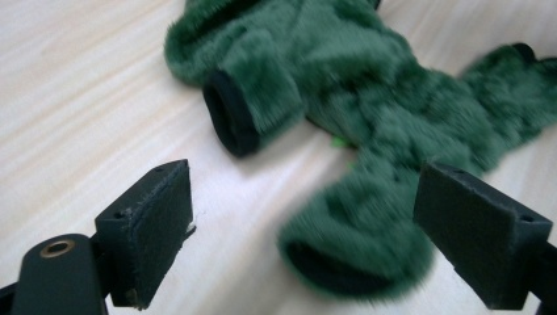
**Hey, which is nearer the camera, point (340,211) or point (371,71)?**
Point (340,211).

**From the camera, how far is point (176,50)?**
7.4 inches.

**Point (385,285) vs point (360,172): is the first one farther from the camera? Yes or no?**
No.

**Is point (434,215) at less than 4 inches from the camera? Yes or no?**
Yes.

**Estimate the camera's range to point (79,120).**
7.1 inches.

